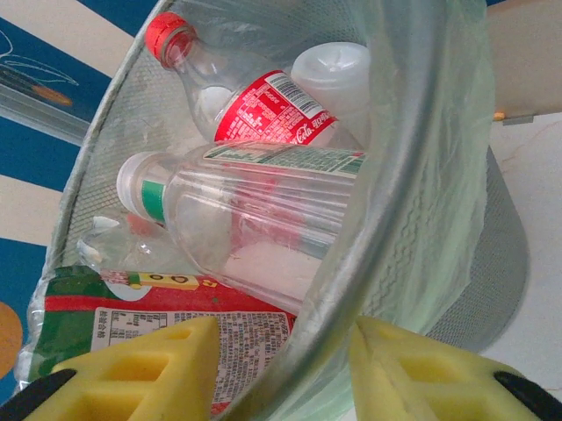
Side offset from my fingertips to the bottle seen at (274, 105) in m?
Measured sideways from the fingers, the position of the bottle seen at (274, 105) is 0.005 metres left.

Would the hand remain short of the bottle seen at (274, 105) following a 0.22 metres forward move along its axis?
no

Tell me the up/down offset of the bottle seen at (274, 105) relative to the end effector's line of sight in the wrist image. I need it in m.
In the wrist camera image, the vertical offset of the bottle seen at (274, 105) from the gripper's pointing line is 0.043 metres up.

